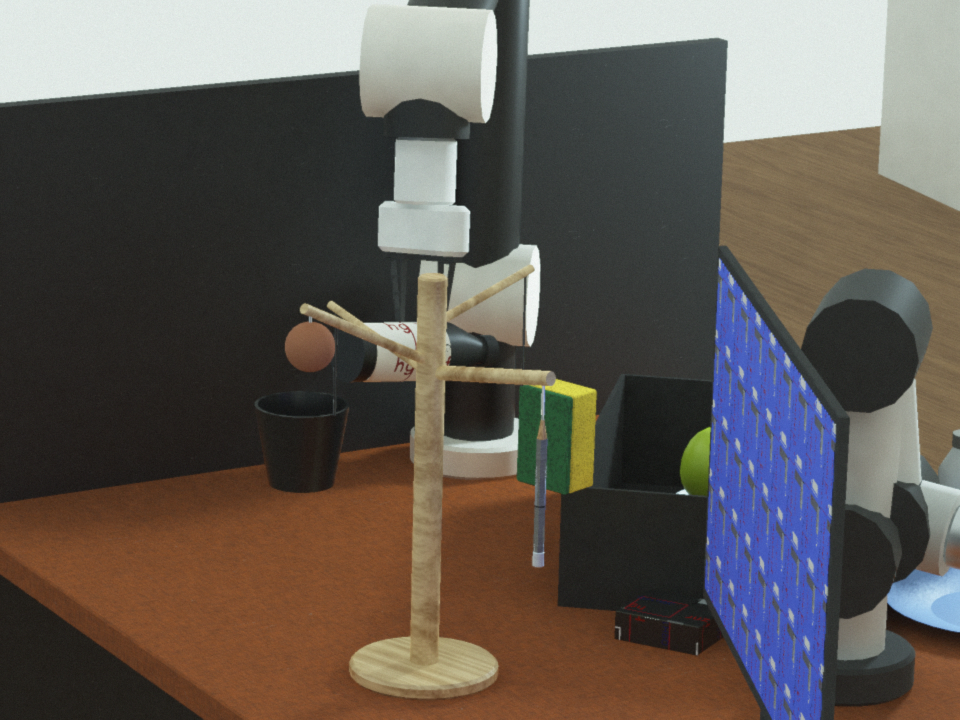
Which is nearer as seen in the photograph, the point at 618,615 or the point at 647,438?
the point at 618,615

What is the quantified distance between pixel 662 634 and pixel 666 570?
9.9 cm

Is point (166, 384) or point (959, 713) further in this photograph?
point (166, 384)

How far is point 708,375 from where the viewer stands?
4332mm

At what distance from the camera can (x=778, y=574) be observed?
3004mm

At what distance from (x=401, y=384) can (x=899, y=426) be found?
871mm

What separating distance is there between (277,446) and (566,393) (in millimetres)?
267

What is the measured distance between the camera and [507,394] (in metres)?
4.04

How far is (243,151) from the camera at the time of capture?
395.1cm

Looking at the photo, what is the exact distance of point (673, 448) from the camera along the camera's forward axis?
3998 mm

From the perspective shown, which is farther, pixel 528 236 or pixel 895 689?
pixel 528 236

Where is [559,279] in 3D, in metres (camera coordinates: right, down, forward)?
(0.087, -0.088, 4.195)

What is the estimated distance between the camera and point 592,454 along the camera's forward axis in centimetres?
348.4

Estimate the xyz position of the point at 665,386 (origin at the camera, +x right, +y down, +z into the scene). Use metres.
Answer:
(0.193, 0.028, 3.982)

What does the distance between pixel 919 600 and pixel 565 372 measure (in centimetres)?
68.9

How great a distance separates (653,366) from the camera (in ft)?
14.07

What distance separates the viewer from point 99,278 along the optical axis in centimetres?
390.2
